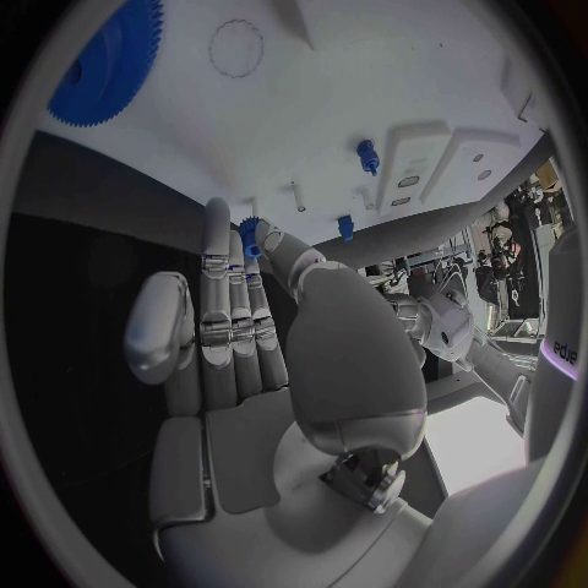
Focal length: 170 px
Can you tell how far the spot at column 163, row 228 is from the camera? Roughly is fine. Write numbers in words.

One hundred forty-four millimetres.

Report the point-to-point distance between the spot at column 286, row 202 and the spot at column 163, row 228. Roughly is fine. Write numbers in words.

One hundred thirty-six millimetres.

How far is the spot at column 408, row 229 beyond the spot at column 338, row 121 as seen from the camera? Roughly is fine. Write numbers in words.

Two hundred six millimetres.

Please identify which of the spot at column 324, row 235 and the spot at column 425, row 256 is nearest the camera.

The spot at column 324, row 235.

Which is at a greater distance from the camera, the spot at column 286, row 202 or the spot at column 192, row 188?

The spot at column 286, row 202.

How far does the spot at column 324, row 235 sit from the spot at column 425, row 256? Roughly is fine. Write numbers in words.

One thousand two hundred ninety-five millimetres.

